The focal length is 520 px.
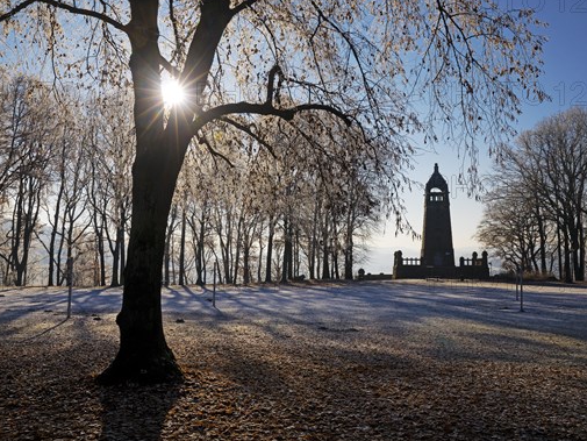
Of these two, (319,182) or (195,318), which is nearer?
(319,182)

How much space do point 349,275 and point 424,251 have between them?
8103mm

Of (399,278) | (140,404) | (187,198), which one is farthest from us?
(399,278)

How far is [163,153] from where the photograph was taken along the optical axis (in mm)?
6299

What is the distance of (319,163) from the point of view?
726 cm

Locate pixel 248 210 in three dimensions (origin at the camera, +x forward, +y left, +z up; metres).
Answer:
(9.45, 0.83, 0.19)

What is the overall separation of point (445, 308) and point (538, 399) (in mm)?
12014

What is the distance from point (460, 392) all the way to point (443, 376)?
35.6 inches

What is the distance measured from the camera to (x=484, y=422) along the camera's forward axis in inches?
179

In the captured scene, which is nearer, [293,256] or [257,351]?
[257,351]

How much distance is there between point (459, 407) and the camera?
5014 mm

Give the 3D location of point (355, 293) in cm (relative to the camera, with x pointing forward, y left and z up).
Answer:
(2516, -302, -359)

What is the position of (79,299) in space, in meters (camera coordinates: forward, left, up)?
(19.56, 7.99, -2.96)

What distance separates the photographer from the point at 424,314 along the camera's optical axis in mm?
15093

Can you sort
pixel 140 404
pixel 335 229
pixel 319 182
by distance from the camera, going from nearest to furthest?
pixel 140 404 < pixel 319 182 < pixel 335 229

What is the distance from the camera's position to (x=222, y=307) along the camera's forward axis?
17.1m

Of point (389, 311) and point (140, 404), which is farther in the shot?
point (389, 311)

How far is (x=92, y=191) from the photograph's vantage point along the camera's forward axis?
3315cm

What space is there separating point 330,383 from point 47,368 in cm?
370

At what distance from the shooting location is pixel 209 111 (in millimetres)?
6616

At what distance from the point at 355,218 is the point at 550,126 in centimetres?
3510

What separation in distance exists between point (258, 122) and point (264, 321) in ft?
20.2

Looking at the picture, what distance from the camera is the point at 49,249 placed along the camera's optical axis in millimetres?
35190
